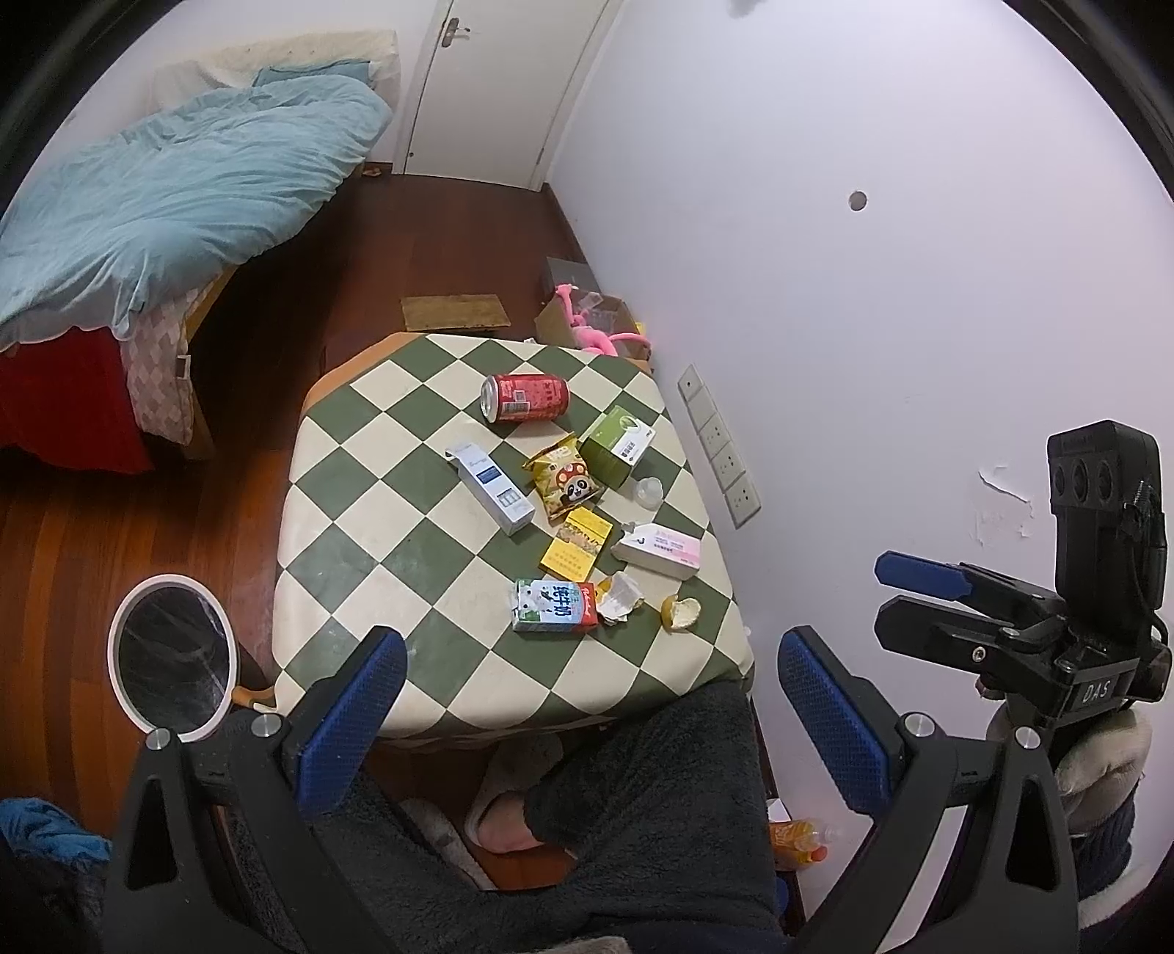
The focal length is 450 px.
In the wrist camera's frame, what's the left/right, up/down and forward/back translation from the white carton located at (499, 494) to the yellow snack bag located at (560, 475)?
Right 69mm, up 24mm, forward 35mm.

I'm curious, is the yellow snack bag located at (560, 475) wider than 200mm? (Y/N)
N.

